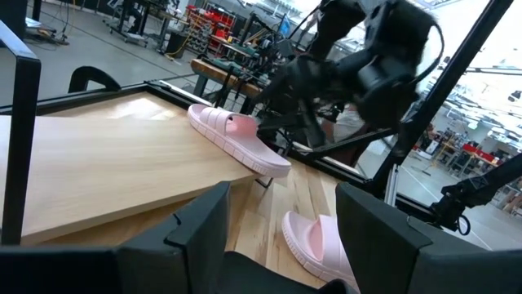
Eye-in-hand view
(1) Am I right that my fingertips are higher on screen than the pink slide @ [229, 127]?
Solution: no
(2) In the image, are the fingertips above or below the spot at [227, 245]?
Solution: above
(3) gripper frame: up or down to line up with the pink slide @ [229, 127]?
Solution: down
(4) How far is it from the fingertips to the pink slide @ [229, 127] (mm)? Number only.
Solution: 388
